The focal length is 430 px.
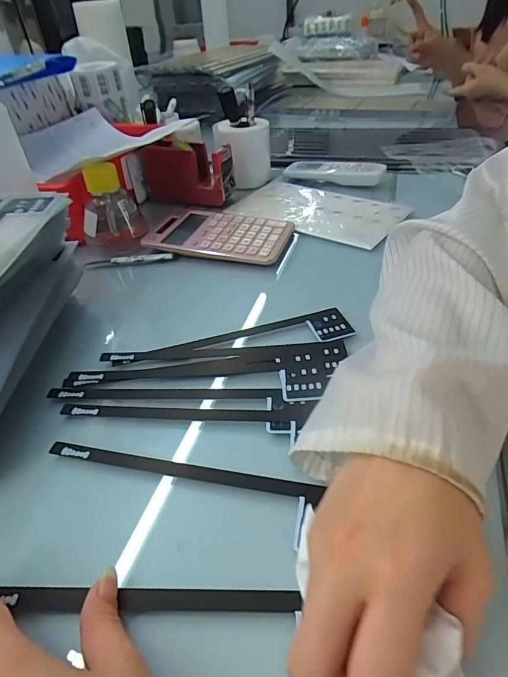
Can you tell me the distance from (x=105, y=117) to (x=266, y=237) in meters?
0.45

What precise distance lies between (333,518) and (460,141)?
77.1cm

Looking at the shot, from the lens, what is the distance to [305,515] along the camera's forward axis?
0.861 feet

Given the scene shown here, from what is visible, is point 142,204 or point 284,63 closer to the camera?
point 142,204

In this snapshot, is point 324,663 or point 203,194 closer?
point 324,663

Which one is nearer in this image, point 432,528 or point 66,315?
point 432,528

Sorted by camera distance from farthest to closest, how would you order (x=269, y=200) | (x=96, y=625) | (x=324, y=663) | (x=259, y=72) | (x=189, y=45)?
(x=189, y=45)
(x=259, y=72)
(x=269, y=200)
(x=96, y=625)
(x=324, y=663)

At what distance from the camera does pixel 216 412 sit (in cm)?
33.3

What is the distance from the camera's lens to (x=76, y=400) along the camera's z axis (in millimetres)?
352

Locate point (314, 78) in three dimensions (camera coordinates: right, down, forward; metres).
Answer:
(0.193, -0.827, 1.352)

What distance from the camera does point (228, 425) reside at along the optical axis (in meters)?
0.33

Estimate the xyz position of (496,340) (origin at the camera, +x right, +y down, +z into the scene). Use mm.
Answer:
(142, 1, 248)

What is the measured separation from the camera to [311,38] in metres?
1.44

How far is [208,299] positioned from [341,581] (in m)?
0.39

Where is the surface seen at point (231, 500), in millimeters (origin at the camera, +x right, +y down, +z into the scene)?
(-16, 110, 288)

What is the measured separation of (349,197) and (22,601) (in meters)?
0.59

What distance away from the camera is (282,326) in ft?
1.36

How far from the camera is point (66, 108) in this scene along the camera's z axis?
2.597ft

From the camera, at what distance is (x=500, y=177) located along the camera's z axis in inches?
12.44

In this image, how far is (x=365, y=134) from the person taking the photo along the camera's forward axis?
863 mm

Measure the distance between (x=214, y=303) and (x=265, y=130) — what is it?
0.31 meters

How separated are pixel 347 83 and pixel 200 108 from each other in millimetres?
579

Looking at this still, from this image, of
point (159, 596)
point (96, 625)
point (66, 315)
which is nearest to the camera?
point (96, 625)
